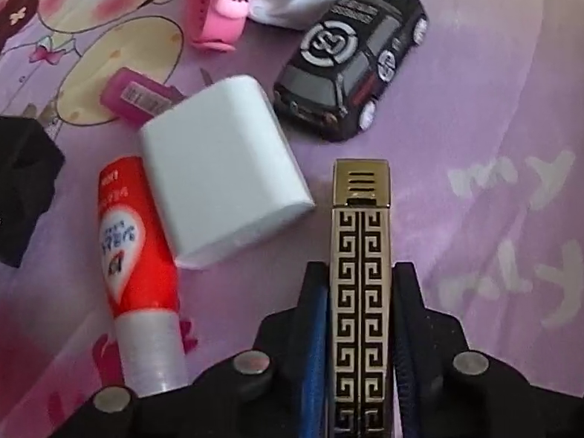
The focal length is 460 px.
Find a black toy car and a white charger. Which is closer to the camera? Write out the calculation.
Black toy car: pixel (347, 59), depth ≈ 14.3 cm
White charger: pixel (224, 173), depth ≈ 11.7 cm
Comparison: 11.7 < 14.3
Closer to the camera: white charger
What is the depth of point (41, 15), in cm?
21.4
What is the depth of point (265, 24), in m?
0.171
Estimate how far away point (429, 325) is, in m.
0.092
